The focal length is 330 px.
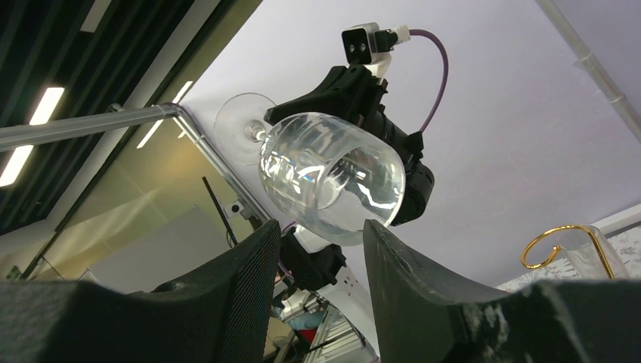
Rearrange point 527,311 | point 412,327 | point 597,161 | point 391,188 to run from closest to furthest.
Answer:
point 527,311
point 412,327
point 391,188
point 597,161

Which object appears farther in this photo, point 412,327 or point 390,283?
point 390,283

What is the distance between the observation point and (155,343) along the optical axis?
0.046 m

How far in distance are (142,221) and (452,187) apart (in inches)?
137.99

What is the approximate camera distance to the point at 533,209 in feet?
2.505

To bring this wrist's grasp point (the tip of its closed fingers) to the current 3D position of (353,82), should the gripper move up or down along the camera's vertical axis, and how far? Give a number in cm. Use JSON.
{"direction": "up", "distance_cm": 12.8}

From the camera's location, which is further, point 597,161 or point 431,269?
point 597,161

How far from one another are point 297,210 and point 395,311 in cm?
10.3

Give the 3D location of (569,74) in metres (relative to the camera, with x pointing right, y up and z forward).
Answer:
(0.496, 0.223, 0.651)

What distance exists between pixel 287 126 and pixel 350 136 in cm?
4.2

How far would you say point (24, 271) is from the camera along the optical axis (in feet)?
13.090

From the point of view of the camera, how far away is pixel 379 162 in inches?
7.02

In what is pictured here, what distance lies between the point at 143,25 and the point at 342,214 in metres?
2.636

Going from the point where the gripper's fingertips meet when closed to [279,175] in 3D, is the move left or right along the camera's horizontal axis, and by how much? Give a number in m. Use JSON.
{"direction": "left", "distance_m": 0.024}

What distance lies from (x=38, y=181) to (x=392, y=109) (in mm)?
3757

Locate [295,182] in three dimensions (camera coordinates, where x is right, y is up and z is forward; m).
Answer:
(-0.014, 0.001, 0.171)

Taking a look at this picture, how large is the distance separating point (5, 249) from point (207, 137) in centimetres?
425.5

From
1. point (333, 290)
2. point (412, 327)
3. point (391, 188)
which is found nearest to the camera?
point (412, 327)

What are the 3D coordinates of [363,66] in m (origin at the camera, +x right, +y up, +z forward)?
(0.043, 0.129, 0.355)

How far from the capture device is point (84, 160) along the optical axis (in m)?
3.329

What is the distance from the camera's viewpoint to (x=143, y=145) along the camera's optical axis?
10.331 feet

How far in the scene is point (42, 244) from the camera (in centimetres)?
394.9

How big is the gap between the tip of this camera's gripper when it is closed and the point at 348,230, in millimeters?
34

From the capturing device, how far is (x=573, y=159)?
0.702m

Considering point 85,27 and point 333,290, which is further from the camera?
point 85,27

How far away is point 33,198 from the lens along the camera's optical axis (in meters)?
3.308

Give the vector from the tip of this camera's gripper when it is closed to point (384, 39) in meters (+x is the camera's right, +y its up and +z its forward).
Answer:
(0.070, 0.184, 0.221)
